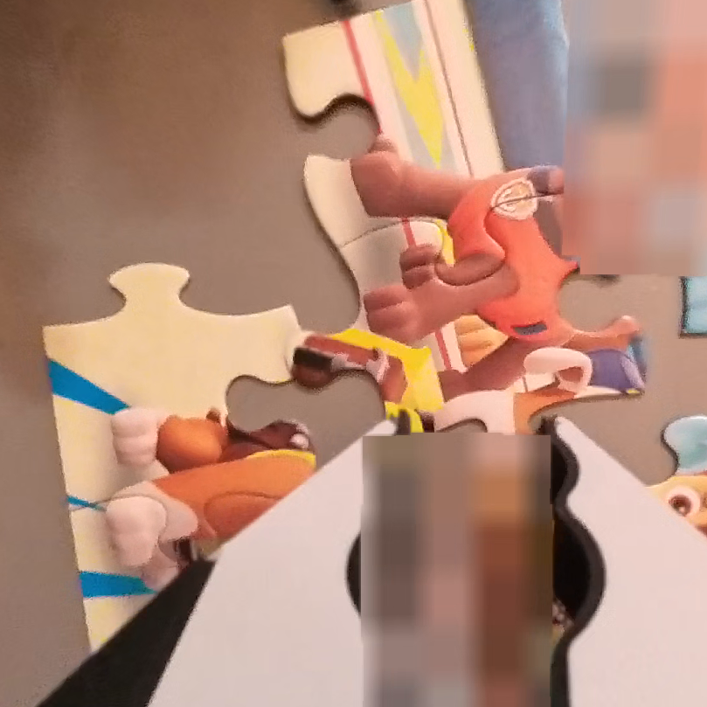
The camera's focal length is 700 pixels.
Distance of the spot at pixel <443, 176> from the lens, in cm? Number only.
16.0
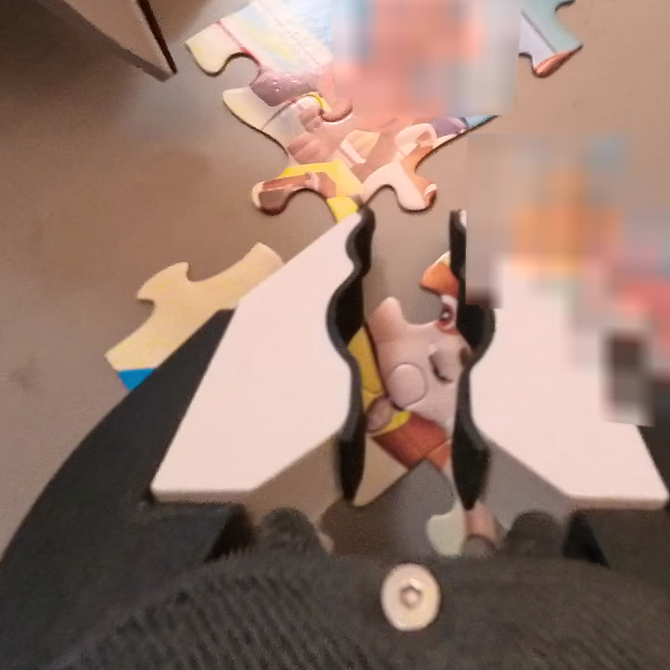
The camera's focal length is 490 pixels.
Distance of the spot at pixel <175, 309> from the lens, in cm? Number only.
16.9
